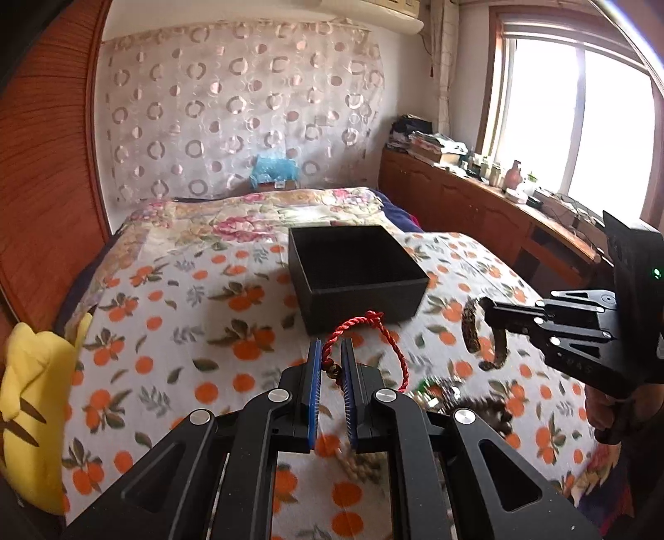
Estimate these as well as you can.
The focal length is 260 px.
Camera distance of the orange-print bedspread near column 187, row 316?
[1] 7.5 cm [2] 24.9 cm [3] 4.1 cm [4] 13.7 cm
2
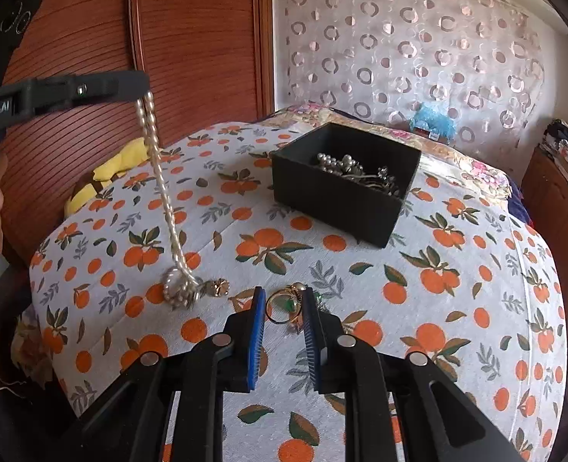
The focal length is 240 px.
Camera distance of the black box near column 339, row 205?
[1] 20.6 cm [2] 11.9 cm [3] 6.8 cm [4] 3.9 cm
1
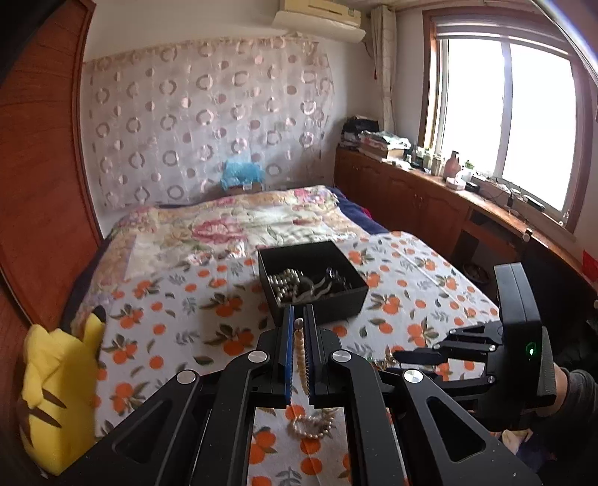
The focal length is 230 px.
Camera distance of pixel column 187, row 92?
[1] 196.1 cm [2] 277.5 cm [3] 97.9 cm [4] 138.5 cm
4
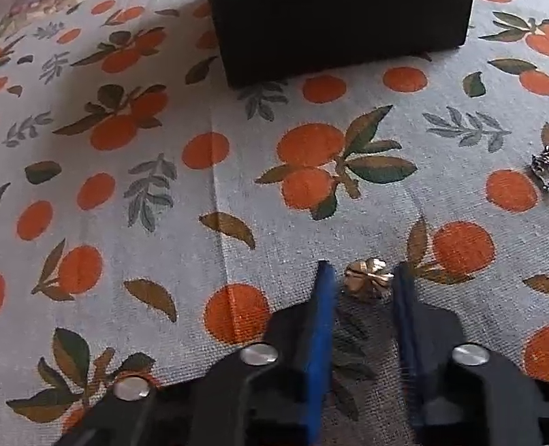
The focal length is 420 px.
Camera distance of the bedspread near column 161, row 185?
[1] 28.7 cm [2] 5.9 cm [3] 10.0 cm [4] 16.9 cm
4
